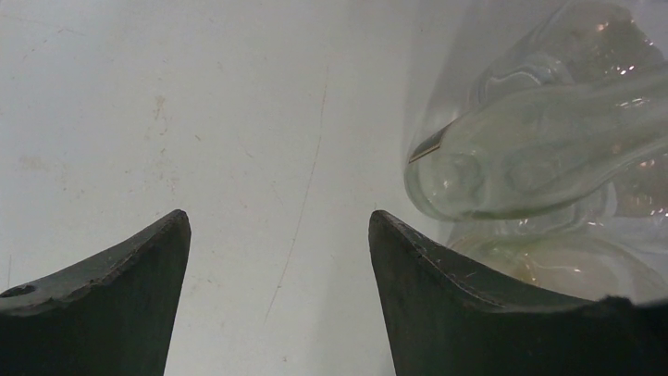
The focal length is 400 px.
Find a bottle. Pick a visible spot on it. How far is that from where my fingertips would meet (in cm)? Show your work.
Where the fingertips would meet: pixel (277, 219), depth ≈ 14.9 cm
Bottle: pixel (525, 156), depth ≈ 22.4 cm
Forward = object depth − fingertip depth = 22.4 − 14.9 = 7.5 cm
Right of the fingertips ≈ 14.0 cm
Down from the fingertips ≈ -2.6 cm
Straight-line distance = √(forward² + right² + down²) = √(7.5² + 14.0² + (-2.6)²) = 16.1 cm
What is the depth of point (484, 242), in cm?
36.3
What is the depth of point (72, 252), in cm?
38.7
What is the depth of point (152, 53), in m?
0.415
